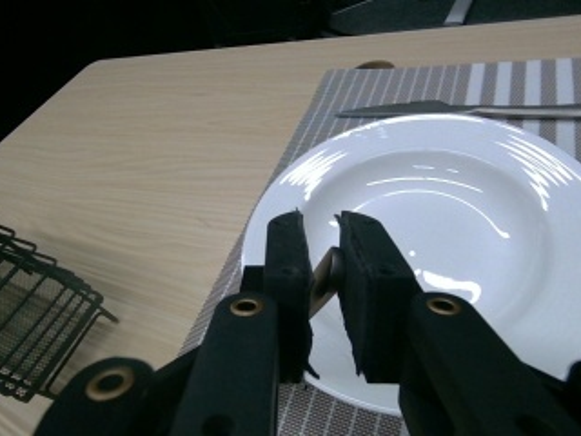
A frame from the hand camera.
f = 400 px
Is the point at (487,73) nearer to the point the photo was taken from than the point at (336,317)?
nope
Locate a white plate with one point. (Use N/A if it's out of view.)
(482,218)
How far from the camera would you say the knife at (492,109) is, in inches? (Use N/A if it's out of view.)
approx. 12.7 in
